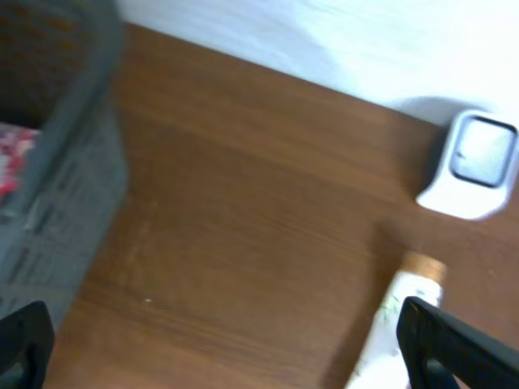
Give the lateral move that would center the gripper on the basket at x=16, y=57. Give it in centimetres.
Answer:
left by 21.6
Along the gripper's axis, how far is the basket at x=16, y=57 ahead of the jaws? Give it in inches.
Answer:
12.2
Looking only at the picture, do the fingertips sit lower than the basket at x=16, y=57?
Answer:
yes
